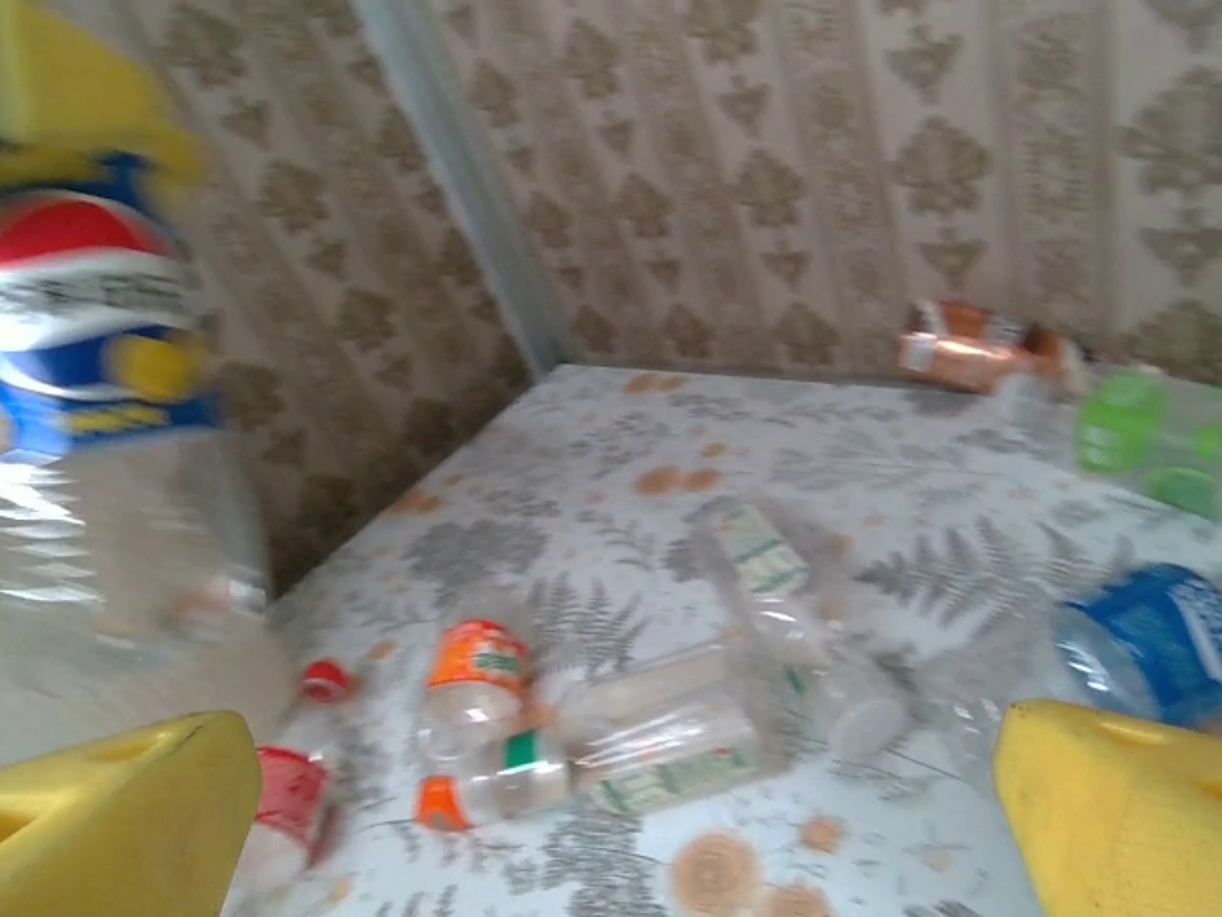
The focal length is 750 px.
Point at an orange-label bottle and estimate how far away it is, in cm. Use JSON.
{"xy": [482, 650], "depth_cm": 44.5}
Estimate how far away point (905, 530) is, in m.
0.47
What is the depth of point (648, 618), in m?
0.49
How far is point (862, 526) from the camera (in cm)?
48.7
